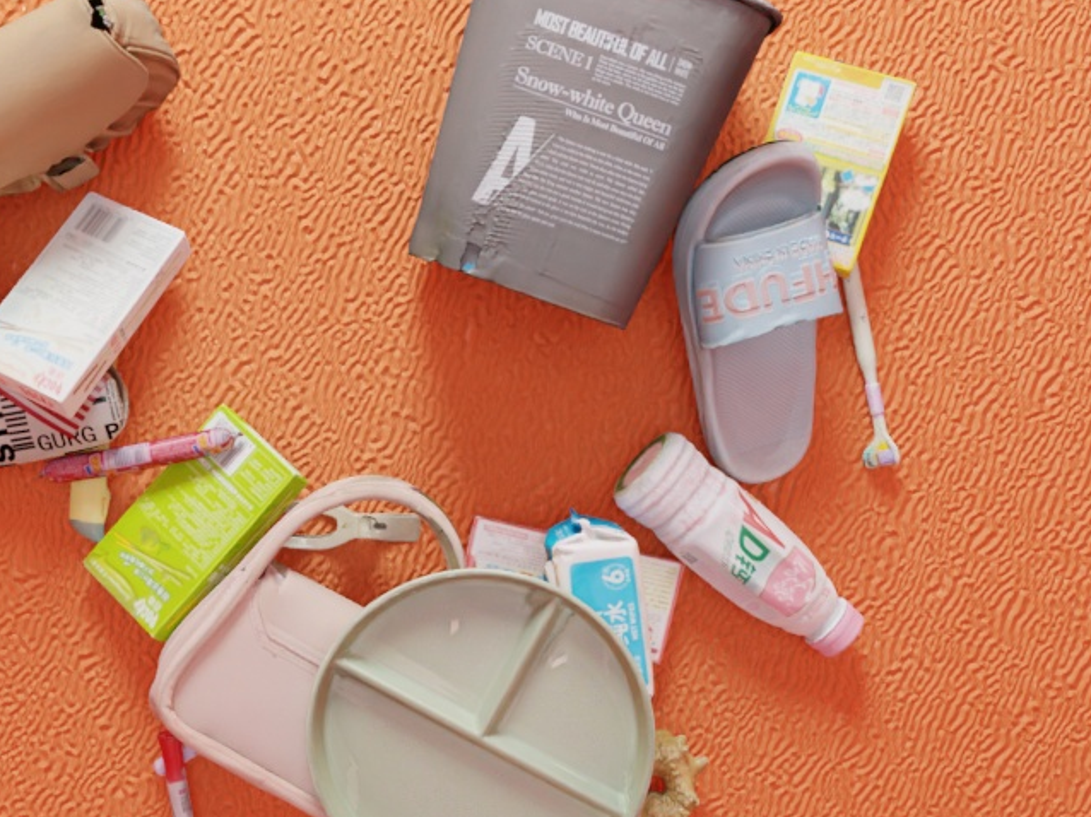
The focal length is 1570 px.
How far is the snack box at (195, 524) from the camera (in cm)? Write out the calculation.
Edges: (268, 443), (119, 604)
Real size ≈ 15.8 cm
Size in pixels = √((268 - 119)² + (604 - 443)²) = 219 px
Depth = focal length × real size / size in pixels = 1570 × 15.8 / 219 = 113.3 cm
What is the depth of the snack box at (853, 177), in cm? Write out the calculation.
Edges: (903, 79), (837, 272)
Real size ≈ 14.4 cm
Size in pixels = √((903 - 837)² + (272 - 79)²) = 204 px
Depth = focal length × real size / size in pixels = 1570 × 14.4 / 204 = 110.8 cm
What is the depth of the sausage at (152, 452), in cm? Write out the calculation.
Edges: (40, 473), (239, 435)
Real size ≈ 14.5 cm
Size in pixels = √((239 - 40)² + (473 - 435)²) = 203 px
Depth = focal length × real size / size in pixels = 1570 × 14.5 / 203 = 112.1 cm
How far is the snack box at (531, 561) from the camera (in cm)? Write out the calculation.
Edges: (467, 554), (675, 606)
Real size ≈ 15.6 cm
Size in pixels = √((675 - 467)² + (606 - 554)²) = 214 px
Depth = focal length × real size / size in pixels = 1570 × 15.6 / 214 = 114.4 cm
